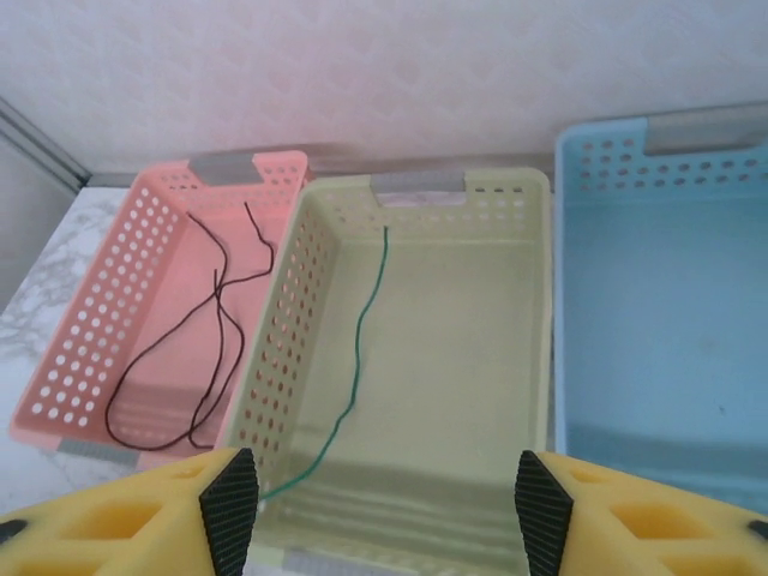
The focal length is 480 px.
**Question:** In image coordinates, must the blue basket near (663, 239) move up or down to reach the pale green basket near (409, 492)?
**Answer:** down

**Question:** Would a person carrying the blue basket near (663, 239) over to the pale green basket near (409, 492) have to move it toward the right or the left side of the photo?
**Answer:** left

